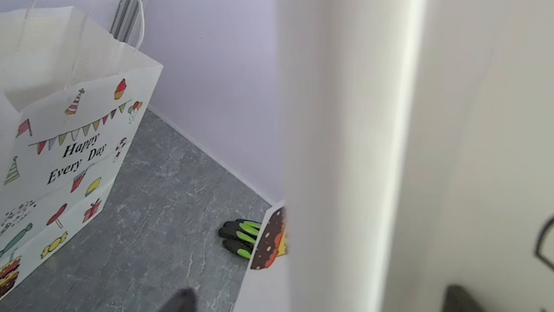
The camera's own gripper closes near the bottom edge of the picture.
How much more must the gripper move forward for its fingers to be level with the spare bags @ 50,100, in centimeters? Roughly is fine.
24
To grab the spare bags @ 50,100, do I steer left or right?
left
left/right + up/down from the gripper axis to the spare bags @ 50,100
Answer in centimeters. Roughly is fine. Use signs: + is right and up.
[-25, -6]
